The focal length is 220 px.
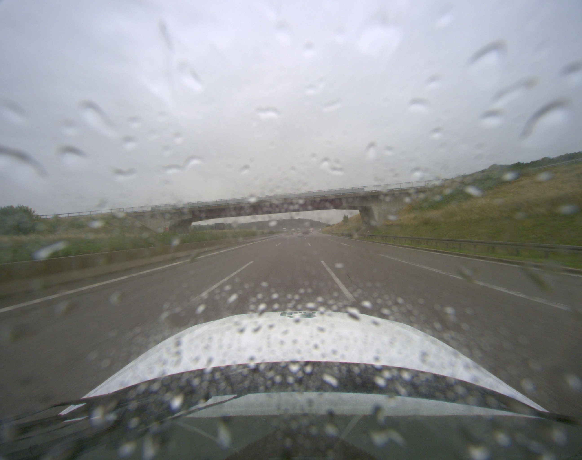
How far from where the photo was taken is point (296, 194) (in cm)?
4542

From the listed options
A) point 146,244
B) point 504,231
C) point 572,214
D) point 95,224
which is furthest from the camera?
point 95,224

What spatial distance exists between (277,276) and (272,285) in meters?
1.03

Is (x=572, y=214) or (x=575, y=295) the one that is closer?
(x=575, y=295)

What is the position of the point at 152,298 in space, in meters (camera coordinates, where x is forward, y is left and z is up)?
(5.06, 3.32, -1.60)

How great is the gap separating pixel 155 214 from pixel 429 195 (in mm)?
56368

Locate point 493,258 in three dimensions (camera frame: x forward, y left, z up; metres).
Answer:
(10.86, -9.88, -1.45)

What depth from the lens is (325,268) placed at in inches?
339

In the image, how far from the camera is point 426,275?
275 inches

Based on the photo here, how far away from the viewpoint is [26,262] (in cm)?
594

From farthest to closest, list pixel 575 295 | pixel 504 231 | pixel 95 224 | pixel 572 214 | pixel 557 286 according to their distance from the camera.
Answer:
pixel 95 224, pixel 504 231, pixel 572 214, pixel 557 286, pixel 575 295

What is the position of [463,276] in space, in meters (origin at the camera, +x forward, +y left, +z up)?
(6.88, -5.31, -1.49)

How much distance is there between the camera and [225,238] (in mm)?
23037

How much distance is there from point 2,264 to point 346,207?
157 ft

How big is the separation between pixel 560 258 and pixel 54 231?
69.9 metres

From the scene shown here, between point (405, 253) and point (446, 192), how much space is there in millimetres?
29325

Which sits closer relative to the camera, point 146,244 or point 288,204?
point 146,244

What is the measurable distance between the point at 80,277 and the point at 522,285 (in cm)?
1301

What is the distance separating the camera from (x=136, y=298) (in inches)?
197

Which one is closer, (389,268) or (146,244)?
(389,268)

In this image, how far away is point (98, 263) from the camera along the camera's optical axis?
26.0ft

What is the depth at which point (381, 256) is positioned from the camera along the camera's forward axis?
12264mm

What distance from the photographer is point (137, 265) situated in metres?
9.68
